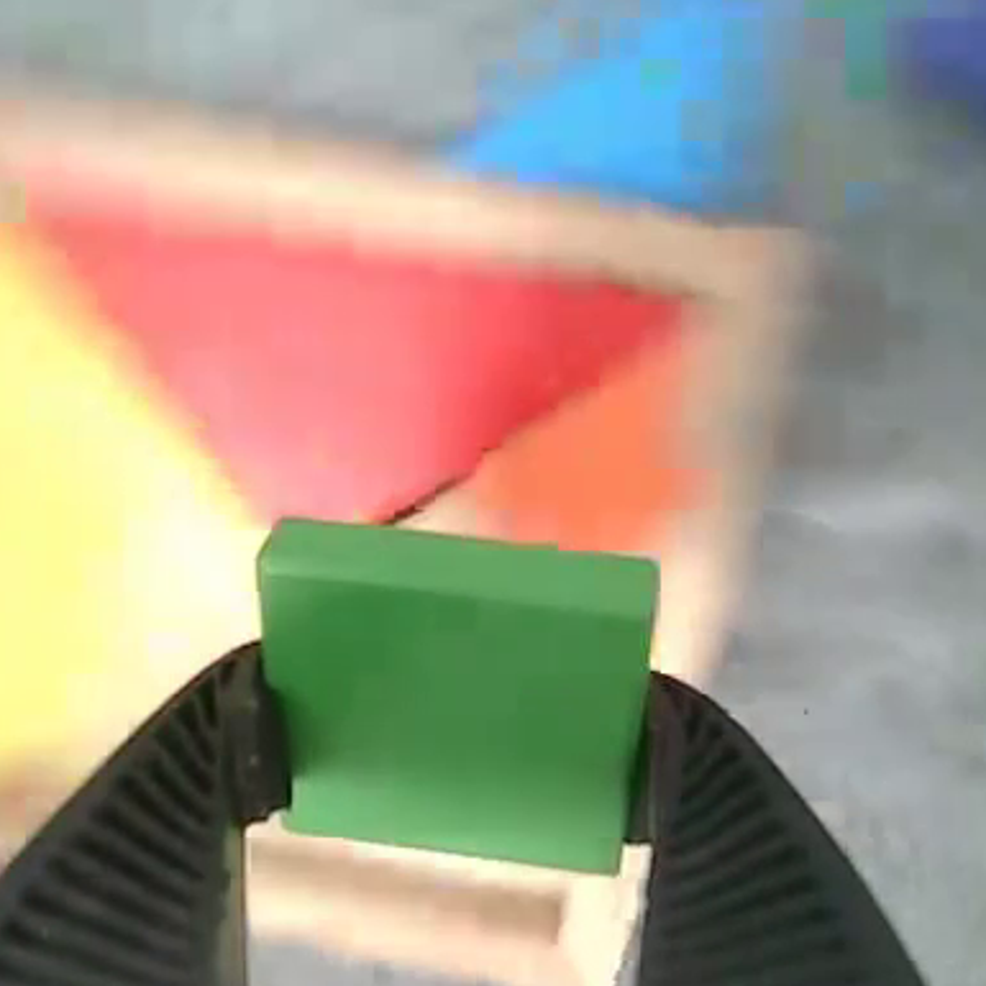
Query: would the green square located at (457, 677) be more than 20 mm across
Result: yes
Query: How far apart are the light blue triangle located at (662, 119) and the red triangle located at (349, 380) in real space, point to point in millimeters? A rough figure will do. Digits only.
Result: 55
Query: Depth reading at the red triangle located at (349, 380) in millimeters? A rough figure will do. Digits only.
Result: 160
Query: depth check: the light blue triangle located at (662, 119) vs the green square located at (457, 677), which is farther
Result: light blue triangle
